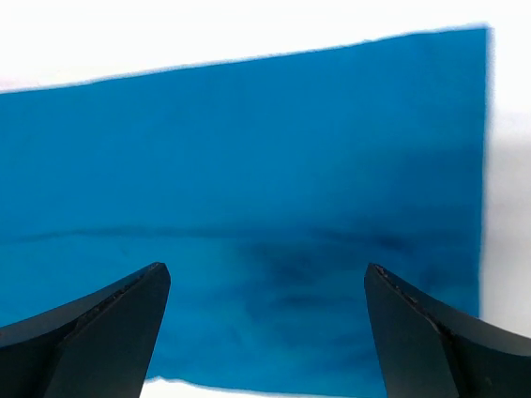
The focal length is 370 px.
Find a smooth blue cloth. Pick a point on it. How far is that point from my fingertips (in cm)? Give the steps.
Where the fingertips would meet: pixel (266, 271), depth ~ 14.9 cm
Smooth blue cloth: pixel (263, 188), depth ~ 20.9 cm
Ahead = object depth - fingertip depth = 20.9 - 14.9 = 6.0 cm
Right of the fingertips ~ -0.4 cm
Down from the fingertips ~ -4.1 cm
Distance = sqrt(ahead**2 + right**2 + down**2) = sqrt(6.0**2 + (-0.4)**2 + (-4.1)**2) = 7.3 cm
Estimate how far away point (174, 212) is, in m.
0.23
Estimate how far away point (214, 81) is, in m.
0.20
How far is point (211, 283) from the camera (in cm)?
23.6
